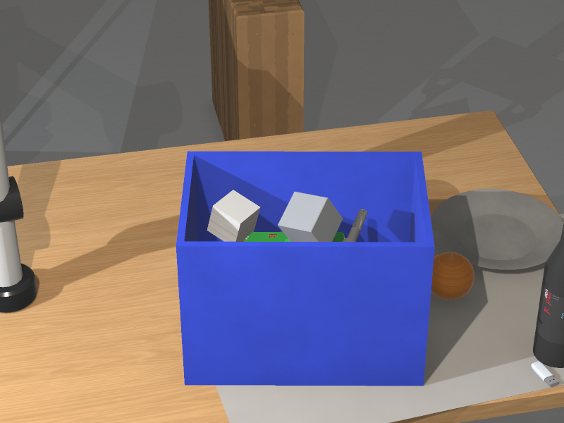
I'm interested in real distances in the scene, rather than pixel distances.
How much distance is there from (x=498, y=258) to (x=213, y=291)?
19.05 inches

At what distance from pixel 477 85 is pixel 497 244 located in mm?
1987

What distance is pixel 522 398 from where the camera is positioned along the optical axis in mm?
1671

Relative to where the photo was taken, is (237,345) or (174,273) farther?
(174,273)

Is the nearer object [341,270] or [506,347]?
[341,270]

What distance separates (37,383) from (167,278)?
0.259 meters

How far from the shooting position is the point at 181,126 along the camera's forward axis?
3.673 meters

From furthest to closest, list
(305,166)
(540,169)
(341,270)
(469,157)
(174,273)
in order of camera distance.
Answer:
(540,169) → (469,157) → (174,273) → (305,166) → (341,270)

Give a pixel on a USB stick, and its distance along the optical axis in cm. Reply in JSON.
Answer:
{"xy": [544, 374], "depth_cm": 169.2}

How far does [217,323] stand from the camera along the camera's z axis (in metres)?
1.628

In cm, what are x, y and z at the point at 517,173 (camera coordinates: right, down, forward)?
(36.2, -5.8, 206.7)

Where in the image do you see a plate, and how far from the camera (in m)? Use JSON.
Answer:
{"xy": [497, 228], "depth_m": 1.946}

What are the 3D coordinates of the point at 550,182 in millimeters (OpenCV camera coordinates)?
(689, -73, 3449)

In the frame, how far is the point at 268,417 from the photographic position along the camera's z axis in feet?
5.390

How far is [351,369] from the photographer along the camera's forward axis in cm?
167.0

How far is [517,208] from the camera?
1975mm

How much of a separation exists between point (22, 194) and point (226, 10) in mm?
1356

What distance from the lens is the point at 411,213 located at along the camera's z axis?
1.764 m

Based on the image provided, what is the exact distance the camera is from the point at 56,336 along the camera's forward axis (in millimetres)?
1764
